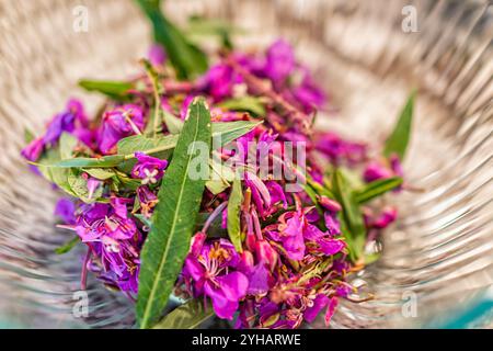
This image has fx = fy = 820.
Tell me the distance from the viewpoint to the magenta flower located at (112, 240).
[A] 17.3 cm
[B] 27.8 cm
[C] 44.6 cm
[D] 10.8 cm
[B]
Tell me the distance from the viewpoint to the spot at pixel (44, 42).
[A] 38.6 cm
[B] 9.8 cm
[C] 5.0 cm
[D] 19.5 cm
[A]
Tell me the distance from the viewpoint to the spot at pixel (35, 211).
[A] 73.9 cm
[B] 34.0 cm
[B]
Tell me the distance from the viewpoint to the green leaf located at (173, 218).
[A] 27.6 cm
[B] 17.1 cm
[A]
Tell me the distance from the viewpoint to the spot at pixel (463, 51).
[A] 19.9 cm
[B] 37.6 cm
[B]
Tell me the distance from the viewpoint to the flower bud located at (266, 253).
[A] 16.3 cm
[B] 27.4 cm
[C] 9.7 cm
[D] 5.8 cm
[B]
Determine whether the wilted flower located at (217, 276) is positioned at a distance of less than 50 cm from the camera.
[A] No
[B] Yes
[B]
